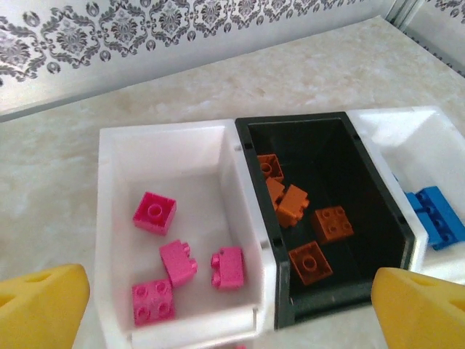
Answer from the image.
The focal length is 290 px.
Q1. If the image gets a direction arrow showing which way the gripper must move to reach the pink lego at pixel 154,214, does it point left or right? Return JSON.
A1. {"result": "left"}

Q2. Would a rightward sideways sweep of the gripper, in the camera's view, be the direction that could clip the pink lego at pixel 154,214? Return JSON.
A2. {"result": "no"}

Q3. If the image were rotated 180 degrees in its own plane, which side of the pink brick at pixel 227,262 would the blue lego at pixel 447,225 be on, left or right? Return JSON.
A3. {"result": "left"}

Q4. If you had to point to where the blue lego at pixel 447,225 is, would you point right or left of centre? Return JSON.
A4. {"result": "right"}

